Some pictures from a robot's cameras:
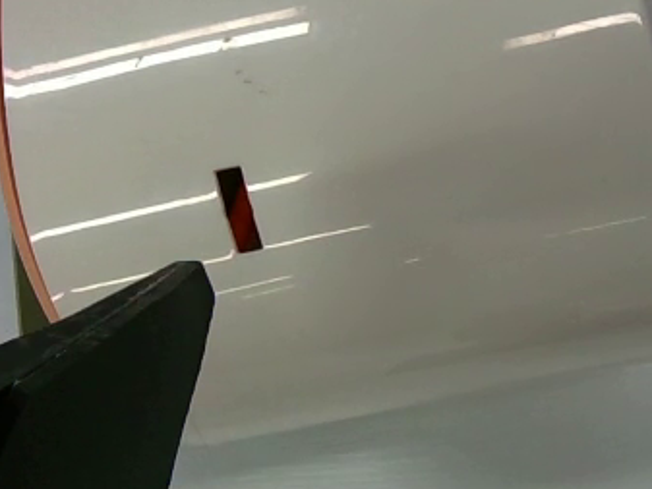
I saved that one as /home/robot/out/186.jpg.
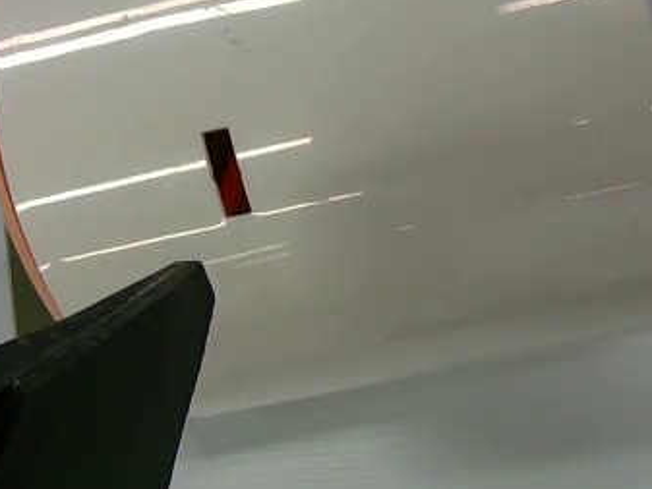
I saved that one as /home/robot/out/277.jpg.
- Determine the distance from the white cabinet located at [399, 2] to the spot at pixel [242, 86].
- approx. 41 millimetres
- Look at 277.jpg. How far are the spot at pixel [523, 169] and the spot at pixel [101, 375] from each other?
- approx. 99 millimetres
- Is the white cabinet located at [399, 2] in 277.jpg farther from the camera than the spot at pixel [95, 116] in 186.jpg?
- no
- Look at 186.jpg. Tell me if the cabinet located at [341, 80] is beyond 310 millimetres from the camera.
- no
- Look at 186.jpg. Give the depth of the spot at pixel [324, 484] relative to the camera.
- approx. 419 millimetres
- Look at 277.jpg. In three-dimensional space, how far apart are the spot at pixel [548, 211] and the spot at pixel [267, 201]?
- approx. 65 millimetres
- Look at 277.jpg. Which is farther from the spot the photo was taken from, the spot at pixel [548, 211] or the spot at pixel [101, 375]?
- the spot at pixel [548, 211]
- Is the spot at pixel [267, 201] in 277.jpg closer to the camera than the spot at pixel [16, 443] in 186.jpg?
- no
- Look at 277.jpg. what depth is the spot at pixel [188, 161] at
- approx. 184 millimetres
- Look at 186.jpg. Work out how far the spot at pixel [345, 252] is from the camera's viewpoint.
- approx. 183 millimetres
